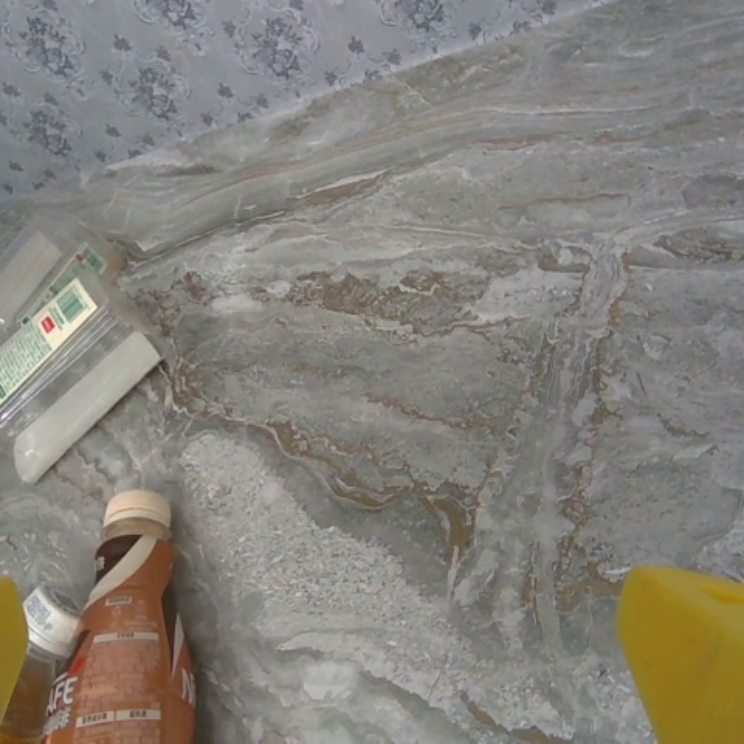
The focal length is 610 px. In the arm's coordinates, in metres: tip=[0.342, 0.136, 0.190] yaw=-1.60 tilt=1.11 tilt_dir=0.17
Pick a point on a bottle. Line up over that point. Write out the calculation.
Bottle: at (124, 688)
Spot straight below the gripper: (498, 718)
Error right in the image ~ -0.127 m
Error up in the image ~ 0.011 m
Image right, in the arm's axes = (cos(yaw), sin(yaw)) = (cos(-1.60), sin(-1.60)) = (-0.029, -1.000)
Image up, in the arm's axes = (-sin(yaw), cos(yaw)) = (1.000, -0.029)
Move = error right * image right + error up * image up = -0.127 * (-0.029, -1.000) + 0.011 * (1.000, -0.029) = (0.015, 0.127) m
New position = tip + move = (0.342, 0.136) + (0.015, 0.127) = (0.357, 0.263) m
Distance to move = sqrt(0.015**2 + 0.127**2) = 0.128 m
Lined up before the move (within 0.02 m)? 0.128 >= 0.02, so no
